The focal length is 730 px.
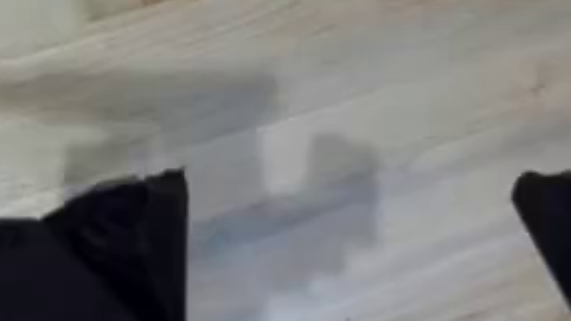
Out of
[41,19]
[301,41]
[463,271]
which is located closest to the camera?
[41,19]

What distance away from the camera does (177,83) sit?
447 mm

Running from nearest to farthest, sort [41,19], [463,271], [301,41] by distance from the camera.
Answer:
[41,19]
[301,41]
[463,271]

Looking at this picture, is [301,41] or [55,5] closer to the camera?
[55,5]

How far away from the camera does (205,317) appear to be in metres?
0.46

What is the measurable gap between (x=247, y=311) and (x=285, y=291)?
2.7 centimetres

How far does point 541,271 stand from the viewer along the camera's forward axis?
50.8 centimetres

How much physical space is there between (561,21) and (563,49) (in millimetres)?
18

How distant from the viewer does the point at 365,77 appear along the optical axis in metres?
0.48

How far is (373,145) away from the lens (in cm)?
47.9

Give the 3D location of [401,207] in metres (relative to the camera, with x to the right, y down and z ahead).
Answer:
(0.073, 0.030, 0.485)

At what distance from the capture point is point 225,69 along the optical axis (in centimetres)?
45.4

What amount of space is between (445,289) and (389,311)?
40 millimetres

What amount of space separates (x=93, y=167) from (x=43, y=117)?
0.04 m

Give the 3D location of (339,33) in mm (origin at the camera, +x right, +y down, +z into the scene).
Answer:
(33, -81, 471)

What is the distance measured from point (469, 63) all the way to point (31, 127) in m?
0.28

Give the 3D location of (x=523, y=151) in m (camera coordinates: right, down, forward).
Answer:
(0.154, -0.006, 0.503)

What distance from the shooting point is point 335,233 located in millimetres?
475

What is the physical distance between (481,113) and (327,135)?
0.10 m

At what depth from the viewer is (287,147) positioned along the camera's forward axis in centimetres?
46.5

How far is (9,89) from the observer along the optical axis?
42.3 centimetres

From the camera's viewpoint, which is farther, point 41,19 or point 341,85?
point 341,85
